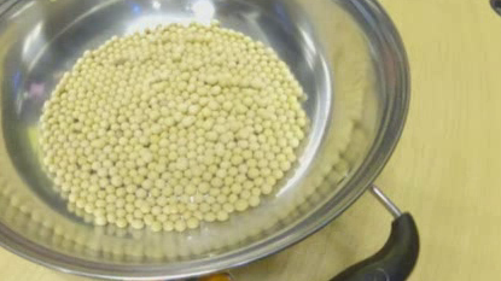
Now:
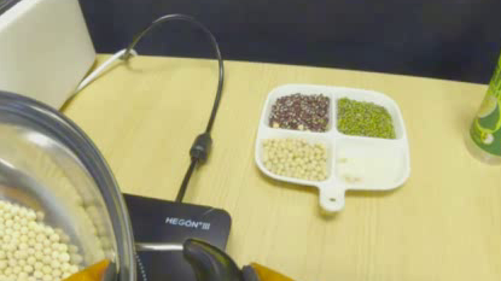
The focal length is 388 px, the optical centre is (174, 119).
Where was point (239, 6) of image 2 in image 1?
out of view
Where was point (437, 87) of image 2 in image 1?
out of view
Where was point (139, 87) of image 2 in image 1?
out of view
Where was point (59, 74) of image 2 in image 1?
out of view
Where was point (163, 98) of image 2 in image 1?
out of view
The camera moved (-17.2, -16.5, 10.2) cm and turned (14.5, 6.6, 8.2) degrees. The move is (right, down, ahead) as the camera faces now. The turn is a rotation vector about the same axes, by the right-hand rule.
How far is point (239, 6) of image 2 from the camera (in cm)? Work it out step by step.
In image 1: out of view, so can't triangulate
Depth ≈ 60.7 cm
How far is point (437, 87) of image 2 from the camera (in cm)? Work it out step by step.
In image 1: out of view, so can't triangulate
Depth ≈ 44.4 cm
